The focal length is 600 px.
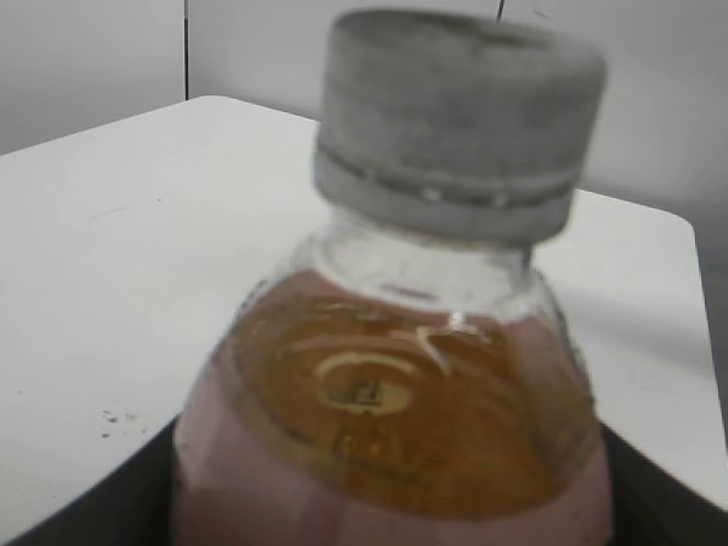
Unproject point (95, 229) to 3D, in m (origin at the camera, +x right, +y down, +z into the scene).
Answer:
(-0.196, -0.032, 0.443)

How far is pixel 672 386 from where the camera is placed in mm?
362

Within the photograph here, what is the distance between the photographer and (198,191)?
520 mm

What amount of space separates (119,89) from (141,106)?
41 mm

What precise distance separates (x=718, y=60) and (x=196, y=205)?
484mm

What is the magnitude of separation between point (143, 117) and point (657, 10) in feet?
1.723

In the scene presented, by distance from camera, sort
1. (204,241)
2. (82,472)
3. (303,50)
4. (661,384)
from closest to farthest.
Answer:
(82,472), (661,384), (204,241), (303,50)

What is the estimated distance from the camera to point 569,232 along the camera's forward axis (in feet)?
1.746

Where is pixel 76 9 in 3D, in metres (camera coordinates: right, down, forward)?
(-0.297, -0.273, 0.622)

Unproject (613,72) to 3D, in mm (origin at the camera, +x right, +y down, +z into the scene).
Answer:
(245, -196, 587)

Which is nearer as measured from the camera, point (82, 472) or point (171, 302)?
point (82, 472)

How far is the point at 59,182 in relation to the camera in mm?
502

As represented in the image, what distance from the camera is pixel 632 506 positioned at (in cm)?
8.3

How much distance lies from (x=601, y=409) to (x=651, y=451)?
32mm

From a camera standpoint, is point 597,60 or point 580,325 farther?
point 597,60

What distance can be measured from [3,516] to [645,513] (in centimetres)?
25.1

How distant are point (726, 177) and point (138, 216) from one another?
1.772ft

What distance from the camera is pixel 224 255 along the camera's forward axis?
433 millimetres

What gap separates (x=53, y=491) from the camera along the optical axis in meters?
0.255

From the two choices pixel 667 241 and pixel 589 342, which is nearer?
pixel 589 342

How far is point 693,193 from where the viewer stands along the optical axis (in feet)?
1.974

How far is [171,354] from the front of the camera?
33.7 centimetres

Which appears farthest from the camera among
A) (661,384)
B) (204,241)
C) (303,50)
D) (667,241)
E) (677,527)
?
(303,50)
